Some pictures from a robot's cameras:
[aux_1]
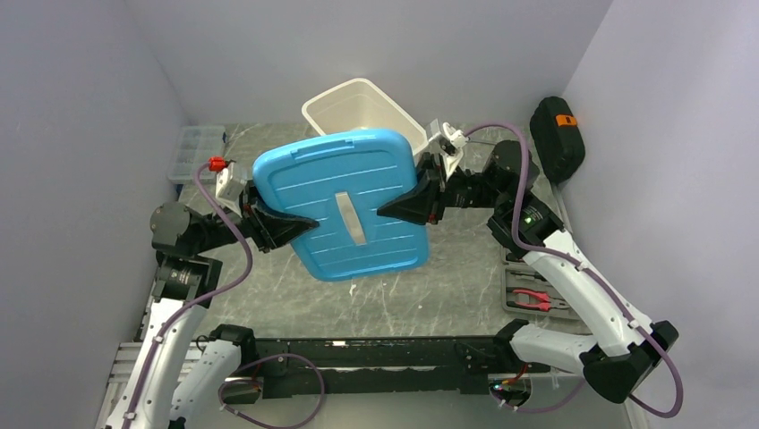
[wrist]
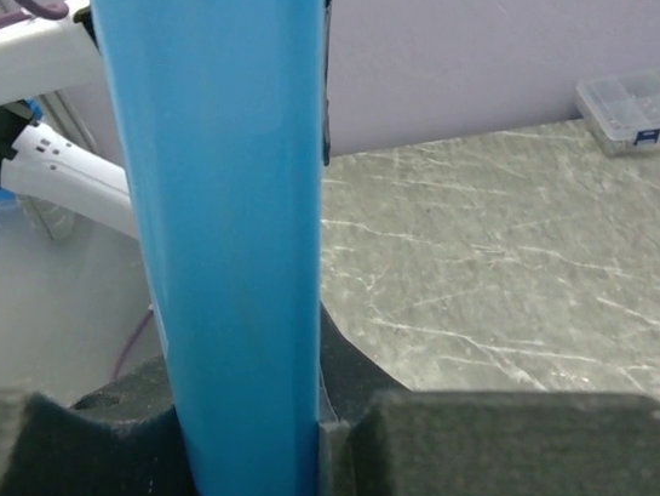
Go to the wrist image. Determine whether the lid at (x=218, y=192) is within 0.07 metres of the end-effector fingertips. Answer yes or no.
No
